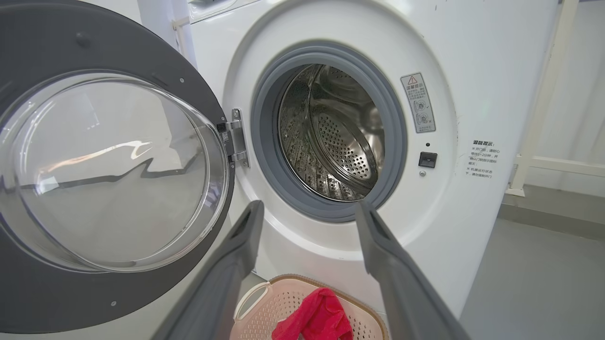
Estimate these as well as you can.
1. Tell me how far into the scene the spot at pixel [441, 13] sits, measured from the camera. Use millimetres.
255 mm
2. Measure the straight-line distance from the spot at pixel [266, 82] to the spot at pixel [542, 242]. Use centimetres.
105.6 cm
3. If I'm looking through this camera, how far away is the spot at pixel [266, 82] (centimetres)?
44.8 cm
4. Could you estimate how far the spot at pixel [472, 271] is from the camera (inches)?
13.0 in
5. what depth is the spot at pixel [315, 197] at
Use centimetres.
55.2 cm
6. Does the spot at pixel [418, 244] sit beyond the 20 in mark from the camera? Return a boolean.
False
